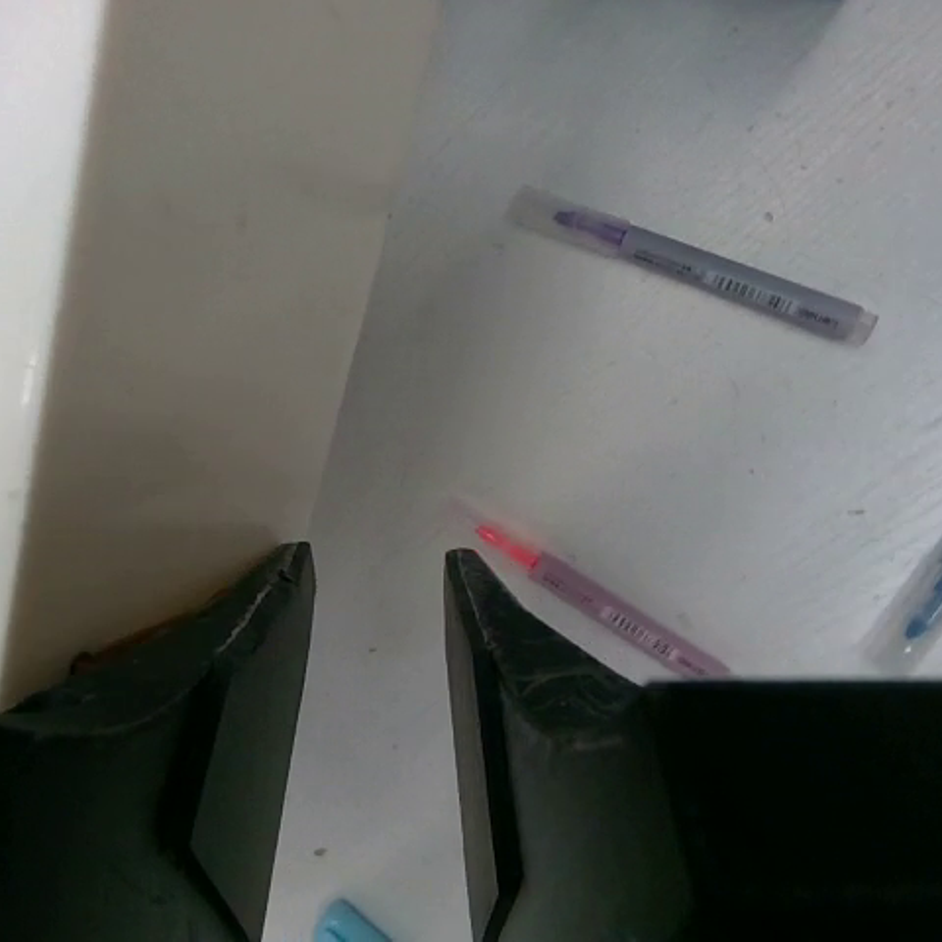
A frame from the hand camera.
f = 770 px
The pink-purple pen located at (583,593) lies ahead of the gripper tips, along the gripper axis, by 2.5 inches.
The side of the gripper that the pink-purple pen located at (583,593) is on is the right.
